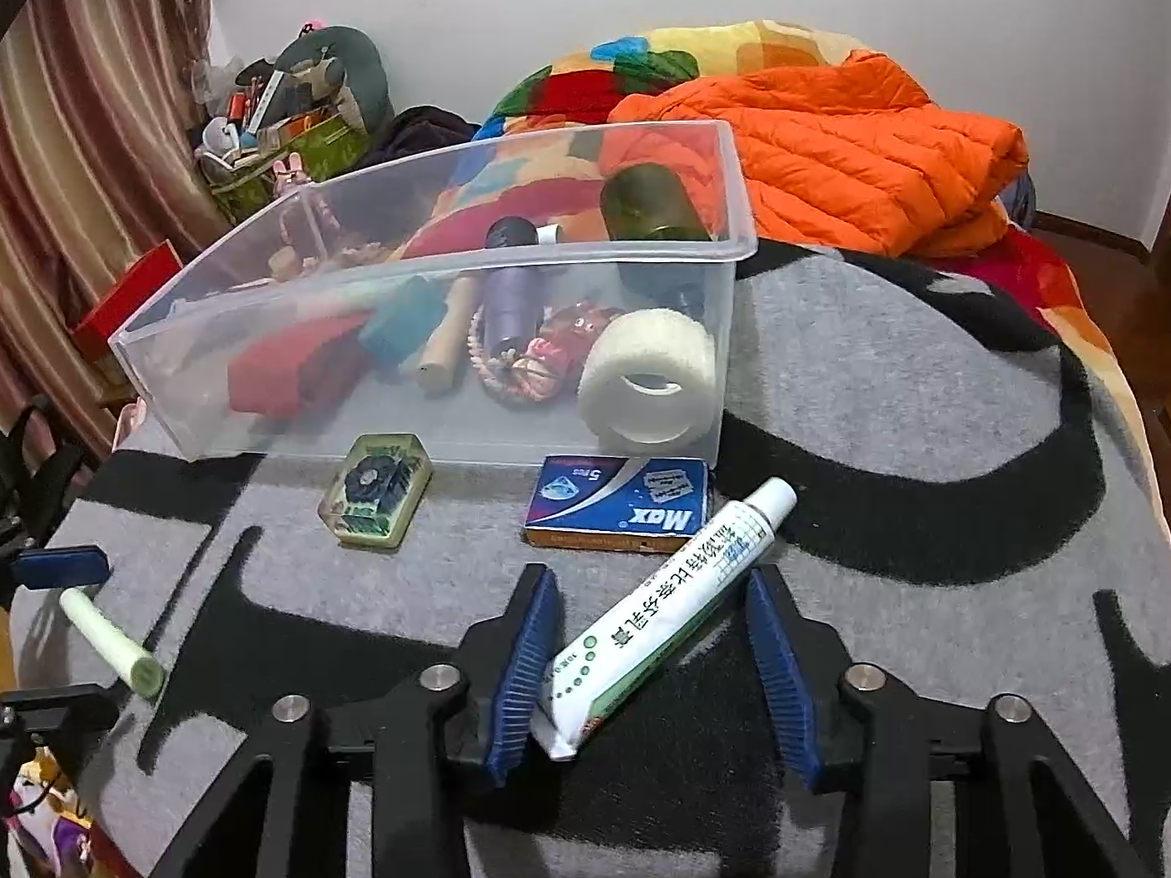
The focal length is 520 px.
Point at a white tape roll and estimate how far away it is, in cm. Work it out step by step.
Position in the image: (649, 372)
Edges: (579, 383), (716, 378)
Span in pixels = √((716 − 579)² + (383 − 378)²) = 137 px
True span ≈ 3.4 cm
Distance from the camera = focal length × true span ÷ span in pixels = 520 × 3.4 ÷ 137 = 12.9 cm
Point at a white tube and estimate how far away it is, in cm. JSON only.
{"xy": [603, 665], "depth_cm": 10.1}
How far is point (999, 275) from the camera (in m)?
0.420
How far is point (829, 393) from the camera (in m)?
0.173
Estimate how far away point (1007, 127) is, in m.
0.329
